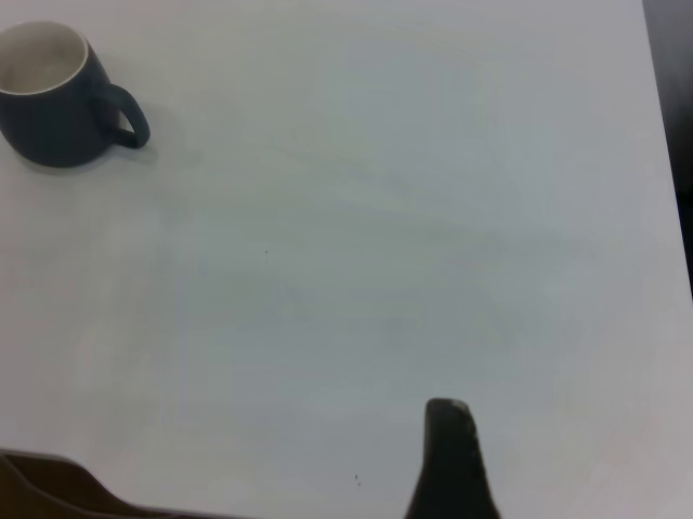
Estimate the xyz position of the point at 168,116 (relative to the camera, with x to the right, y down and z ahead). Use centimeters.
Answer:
(-15.3, -13.2, 58.7)

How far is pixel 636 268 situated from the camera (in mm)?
531

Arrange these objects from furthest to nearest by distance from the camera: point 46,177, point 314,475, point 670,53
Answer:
point 670,53
point 46,177
point 314,475

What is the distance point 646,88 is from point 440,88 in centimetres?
19.6

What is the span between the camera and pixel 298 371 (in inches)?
18.83

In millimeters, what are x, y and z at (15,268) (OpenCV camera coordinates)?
(-249, 3, 509)

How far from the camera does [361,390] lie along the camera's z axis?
473 mm

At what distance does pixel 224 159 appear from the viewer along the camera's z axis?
56.7cm

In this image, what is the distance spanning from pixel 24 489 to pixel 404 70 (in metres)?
0.467

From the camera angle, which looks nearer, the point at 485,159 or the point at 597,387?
the point at 597,387

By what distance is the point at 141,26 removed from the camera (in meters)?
0.638

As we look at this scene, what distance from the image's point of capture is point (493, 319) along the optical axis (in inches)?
19.86

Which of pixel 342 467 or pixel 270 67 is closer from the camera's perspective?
pixel 342 467

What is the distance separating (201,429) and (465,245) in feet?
0.815

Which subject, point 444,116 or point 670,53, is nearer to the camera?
point 444,116

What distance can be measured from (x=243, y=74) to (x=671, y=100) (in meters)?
0.600

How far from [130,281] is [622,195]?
411mm

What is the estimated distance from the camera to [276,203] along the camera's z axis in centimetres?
54.7

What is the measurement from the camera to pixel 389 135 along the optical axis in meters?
0.587

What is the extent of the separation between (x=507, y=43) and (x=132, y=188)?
382 millimetres

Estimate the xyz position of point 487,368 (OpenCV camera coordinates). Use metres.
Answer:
(0.108, 0.076, 0.486)

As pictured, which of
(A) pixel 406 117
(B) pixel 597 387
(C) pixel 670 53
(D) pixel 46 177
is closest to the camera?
(B) pixel 597 387

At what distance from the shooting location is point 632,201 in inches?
22.14
